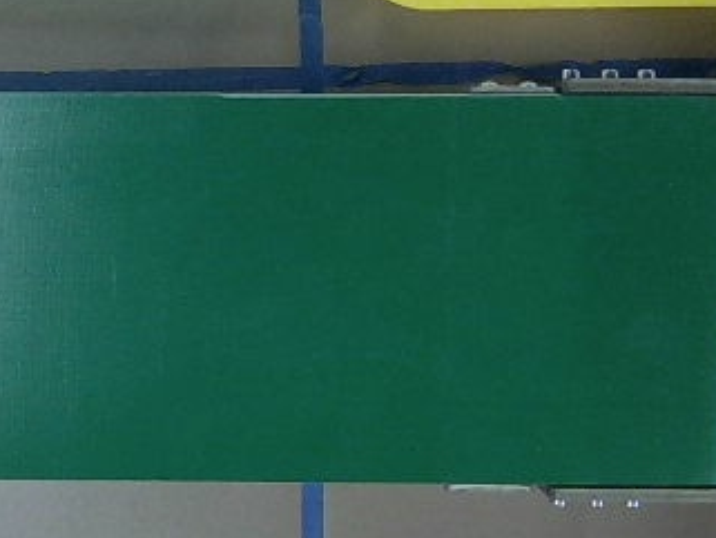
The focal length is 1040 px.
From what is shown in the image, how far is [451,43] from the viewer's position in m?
0.47

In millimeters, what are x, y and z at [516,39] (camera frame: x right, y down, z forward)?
(69, -100, 469)

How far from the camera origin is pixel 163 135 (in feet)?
1.28

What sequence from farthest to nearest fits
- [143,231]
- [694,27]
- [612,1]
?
[694,27], [612,1], [143,231]

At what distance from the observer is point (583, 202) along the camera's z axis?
1.327ft

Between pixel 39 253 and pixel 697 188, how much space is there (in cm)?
25.1

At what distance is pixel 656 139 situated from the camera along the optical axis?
40.5 centimetres

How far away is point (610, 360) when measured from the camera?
40.9cm

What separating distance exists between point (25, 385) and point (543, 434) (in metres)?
0.20

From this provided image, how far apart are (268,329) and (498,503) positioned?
15.5 cm

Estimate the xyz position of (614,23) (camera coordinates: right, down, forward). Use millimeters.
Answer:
(111, -107, 473)

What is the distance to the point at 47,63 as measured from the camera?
0.45m

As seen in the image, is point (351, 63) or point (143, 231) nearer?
point (143, 231)

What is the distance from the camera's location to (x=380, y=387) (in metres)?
0.40

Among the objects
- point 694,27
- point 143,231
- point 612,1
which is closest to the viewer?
point 143,231

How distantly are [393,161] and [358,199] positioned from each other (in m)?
0.02

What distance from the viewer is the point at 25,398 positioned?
0.39 metres

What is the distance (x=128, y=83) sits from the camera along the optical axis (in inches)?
17.88

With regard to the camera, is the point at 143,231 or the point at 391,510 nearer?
the point at 143,231

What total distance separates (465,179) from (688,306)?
3.86 inches

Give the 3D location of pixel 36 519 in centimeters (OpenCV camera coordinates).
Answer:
(-14.8, 11.5, 46.3)

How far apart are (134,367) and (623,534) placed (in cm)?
24.3
